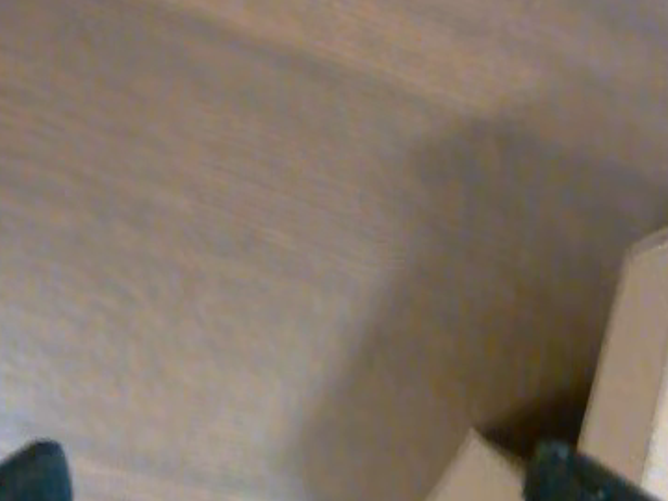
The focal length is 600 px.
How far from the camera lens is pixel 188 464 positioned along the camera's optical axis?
0.327 m

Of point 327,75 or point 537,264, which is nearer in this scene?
point 327,75

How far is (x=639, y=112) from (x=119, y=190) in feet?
0.949

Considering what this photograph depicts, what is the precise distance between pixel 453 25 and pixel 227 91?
12.7 centimetres

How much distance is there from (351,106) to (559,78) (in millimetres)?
117

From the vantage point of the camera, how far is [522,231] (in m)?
0.342

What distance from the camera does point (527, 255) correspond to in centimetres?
34.4

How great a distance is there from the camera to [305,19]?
1.043 feet

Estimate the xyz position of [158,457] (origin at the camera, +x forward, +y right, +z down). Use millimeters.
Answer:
(325, -97, 114)

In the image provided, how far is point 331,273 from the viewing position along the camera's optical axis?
33.0 centimetres

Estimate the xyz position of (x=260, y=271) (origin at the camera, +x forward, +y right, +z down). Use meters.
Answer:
(0.325, -0.040, 0.012)

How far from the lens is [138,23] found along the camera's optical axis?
0.307 m

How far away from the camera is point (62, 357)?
31.4 centimetres

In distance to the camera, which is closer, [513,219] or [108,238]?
[108,238]

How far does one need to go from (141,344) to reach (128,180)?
0.087 m

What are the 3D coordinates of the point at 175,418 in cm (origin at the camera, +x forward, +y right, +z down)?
(32.5, -8.7, 9.2)

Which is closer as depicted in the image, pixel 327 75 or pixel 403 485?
pixel 327 75

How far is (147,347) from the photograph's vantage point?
32.0 centimetres

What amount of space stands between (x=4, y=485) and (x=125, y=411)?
263mm

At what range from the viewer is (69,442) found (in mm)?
318

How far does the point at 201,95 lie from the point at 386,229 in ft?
0.400
